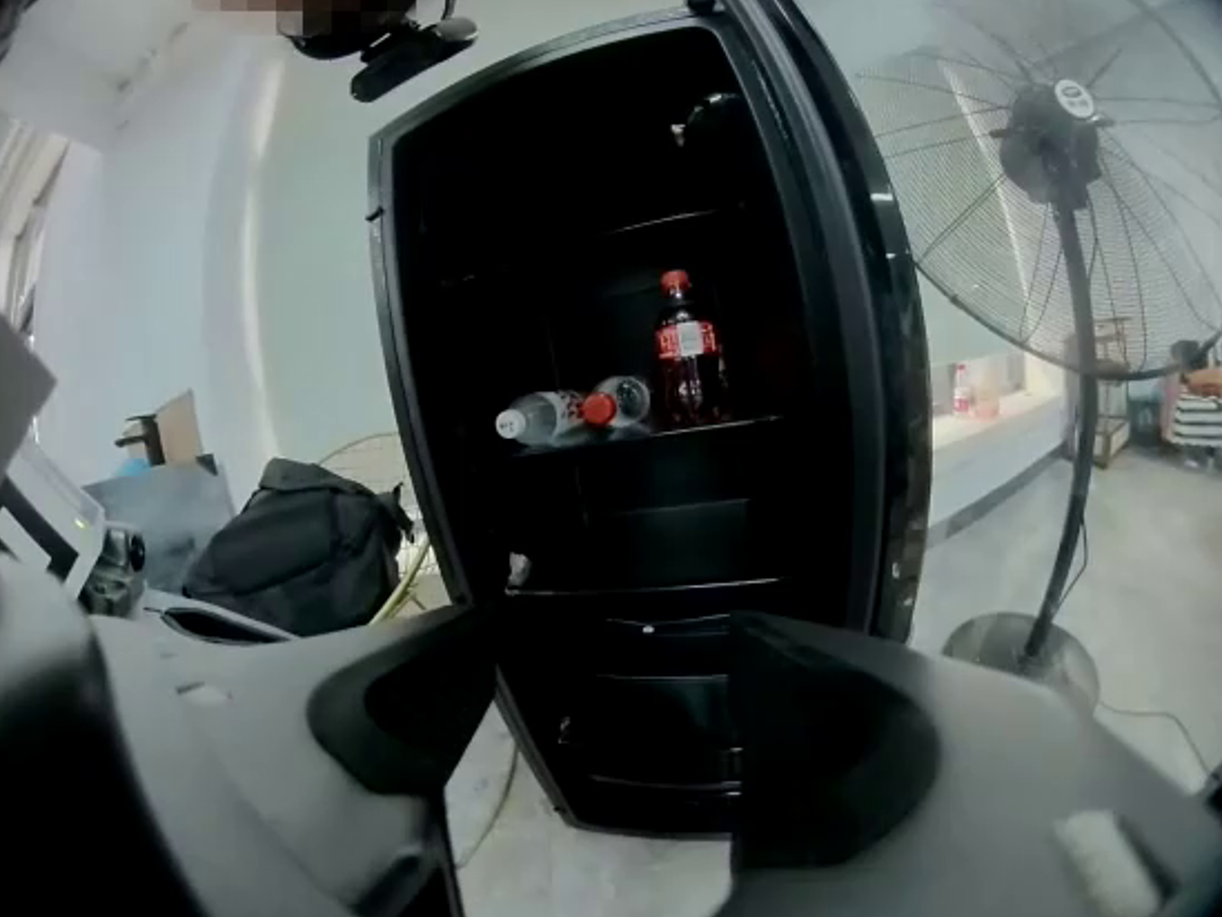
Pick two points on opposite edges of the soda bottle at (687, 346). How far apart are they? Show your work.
True span ≈ 6.2 cm
Opposite edges: (660, 349), (720, 344)
Apparent span = √((720 − 660)² + (349 − 344)²) = 60 px
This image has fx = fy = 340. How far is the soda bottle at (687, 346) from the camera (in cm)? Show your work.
Distance from the camera = focal length × true span ÷ apparent span = 340 × 6.2 ÷ 60 = 35.1 cm
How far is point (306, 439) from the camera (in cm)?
81.3
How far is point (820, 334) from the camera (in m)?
0.191
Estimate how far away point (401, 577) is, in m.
0.518
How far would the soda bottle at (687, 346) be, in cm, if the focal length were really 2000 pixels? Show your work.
Distance from the camera = focal length × true span ÷ apparent span = 2000 × 6.2 ÷ 60 = 206.7 cm
